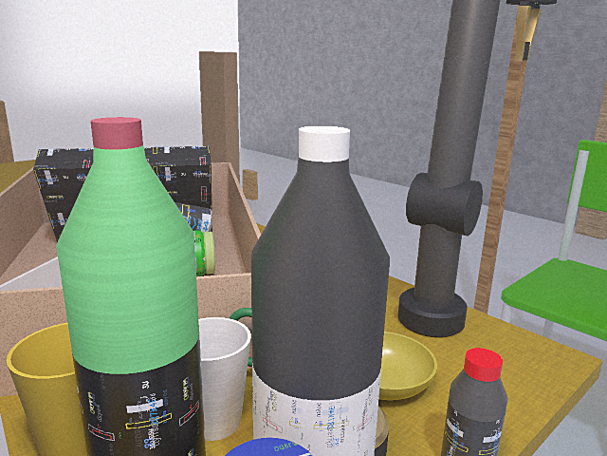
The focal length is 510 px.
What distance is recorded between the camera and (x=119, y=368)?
12.84 inches

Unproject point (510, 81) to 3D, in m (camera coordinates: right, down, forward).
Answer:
(0.760, -0.538, 1.861)

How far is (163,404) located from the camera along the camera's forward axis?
34.6cm

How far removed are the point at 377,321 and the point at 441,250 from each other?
364mm

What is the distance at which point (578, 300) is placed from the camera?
4.562 ft

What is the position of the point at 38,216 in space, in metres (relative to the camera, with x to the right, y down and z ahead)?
(-0.539, -0.024, 1.031)

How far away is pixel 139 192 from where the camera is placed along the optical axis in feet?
1.03

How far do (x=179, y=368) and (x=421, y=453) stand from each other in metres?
0.26

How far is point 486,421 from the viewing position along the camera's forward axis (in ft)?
1.38

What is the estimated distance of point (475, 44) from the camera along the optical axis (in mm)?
584

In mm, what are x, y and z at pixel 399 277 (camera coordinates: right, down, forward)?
(496, 256, 2611)

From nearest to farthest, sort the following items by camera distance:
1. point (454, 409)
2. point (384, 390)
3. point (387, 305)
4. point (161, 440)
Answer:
point (161, 440)
point (454, 409)
point (384, 390)
point (387, 305)

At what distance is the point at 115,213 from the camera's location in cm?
30.7

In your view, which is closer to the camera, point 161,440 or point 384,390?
point 161,440

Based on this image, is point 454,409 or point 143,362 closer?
point 143,362

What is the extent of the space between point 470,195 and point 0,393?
57.2 centimetres

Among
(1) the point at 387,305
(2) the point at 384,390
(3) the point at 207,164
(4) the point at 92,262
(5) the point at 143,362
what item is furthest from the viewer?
(3) the point at 207,164

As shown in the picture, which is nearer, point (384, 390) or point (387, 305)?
point (384, 390)

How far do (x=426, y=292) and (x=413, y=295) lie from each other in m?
0.03

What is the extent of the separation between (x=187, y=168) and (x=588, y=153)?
1.27 m

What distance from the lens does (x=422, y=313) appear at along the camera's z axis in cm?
66.5

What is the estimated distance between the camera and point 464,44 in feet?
1.93

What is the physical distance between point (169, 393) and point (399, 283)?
543mm
